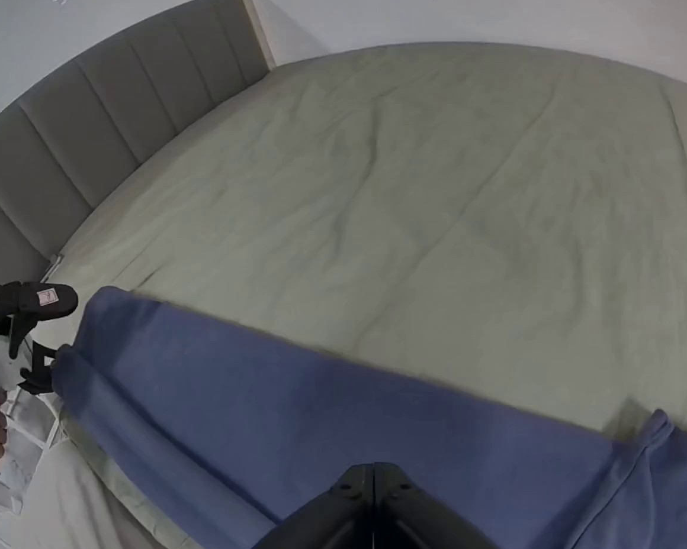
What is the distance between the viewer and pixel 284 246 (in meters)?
0.317

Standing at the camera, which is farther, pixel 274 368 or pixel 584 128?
pixel 584 128

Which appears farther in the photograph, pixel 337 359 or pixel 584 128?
pixel 584 128

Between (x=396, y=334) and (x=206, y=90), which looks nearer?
(x=396, y=334)

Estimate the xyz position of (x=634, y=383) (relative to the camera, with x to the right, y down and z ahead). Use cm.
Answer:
(18.0, 6.0, 14.8)

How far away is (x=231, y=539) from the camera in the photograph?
146 millimetres

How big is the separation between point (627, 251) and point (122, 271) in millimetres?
556

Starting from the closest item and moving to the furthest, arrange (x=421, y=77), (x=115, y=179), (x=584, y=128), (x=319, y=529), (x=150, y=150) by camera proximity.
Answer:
1. (x=319, y=529)
2. (x=584, y=128)
3. (x=421, y=77)
4. (x=115, y=179)
5. (x=150, y=150)

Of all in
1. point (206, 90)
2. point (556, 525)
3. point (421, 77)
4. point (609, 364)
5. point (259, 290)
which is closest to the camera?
point (556, 525)

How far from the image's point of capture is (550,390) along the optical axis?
6.48 inches

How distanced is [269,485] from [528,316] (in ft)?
0.648

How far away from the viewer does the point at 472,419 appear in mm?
164

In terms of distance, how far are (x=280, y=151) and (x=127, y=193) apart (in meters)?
0.395

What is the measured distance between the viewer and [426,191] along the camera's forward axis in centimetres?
31.8

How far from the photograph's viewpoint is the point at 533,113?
399mm

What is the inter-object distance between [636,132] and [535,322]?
398mm

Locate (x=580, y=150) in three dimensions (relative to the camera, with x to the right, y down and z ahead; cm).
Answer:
(27.0, -15.9, 31.7)

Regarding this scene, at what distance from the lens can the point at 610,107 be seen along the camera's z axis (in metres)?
0.390

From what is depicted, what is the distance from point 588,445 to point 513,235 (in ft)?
0.569

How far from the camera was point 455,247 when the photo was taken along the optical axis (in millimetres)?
259

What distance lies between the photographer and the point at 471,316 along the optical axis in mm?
214

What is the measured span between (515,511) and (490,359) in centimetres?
9.3

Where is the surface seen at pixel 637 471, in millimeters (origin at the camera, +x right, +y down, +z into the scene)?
(154, 97, 108)
